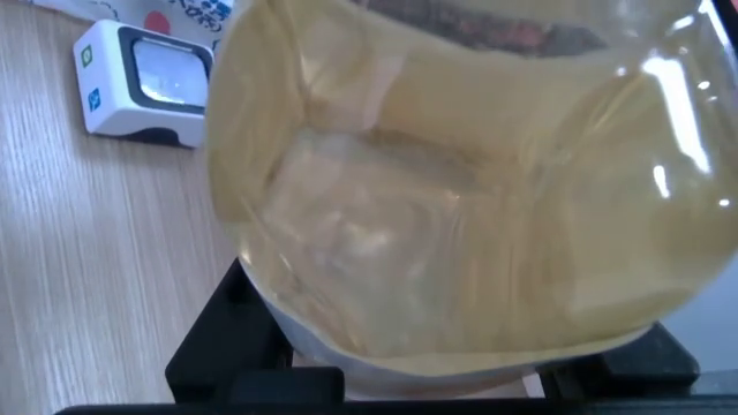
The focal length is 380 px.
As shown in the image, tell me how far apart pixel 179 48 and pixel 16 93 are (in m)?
0.139

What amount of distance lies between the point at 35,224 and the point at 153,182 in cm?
10.5

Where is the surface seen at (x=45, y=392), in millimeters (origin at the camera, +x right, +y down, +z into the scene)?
(-225, 129, 259)

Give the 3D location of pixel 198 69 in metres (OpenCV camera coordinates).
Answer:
(-0.178, -0.141, 0.390)

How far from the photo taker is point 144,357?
1.032 feet

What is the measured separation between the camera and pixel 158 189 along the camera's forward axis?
377 millimetres

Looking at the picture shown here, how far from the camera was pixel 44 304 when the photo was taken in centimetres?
27.4

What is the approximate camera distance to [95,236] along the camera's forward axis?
1.037ft

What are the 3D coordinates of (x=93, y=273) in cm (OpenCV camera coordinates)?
(-22.6, 5.5, 30.6)

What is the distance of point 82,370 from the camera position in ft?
0.914

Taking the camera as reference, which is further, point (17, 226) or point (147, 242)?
point (147, 242)

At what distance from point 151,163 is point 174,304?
145 mm

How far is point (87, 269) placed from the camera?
304 millimetres

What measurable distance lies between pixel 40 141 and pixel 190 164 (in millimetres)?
132

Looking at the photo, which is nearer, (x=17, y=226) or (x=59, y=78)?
(x=17, y=226)

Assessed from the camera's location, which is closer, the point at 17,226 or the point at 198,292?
the point at 17,226

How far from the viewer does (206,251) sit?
1.304 feet

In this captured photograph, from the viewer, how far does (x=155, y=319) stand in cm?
33.2

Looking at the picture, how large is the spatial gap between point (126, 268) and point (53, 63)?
0.642ft

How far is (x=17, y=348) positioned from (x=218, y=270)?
0.166m

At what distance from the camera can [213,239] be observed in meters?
0.403
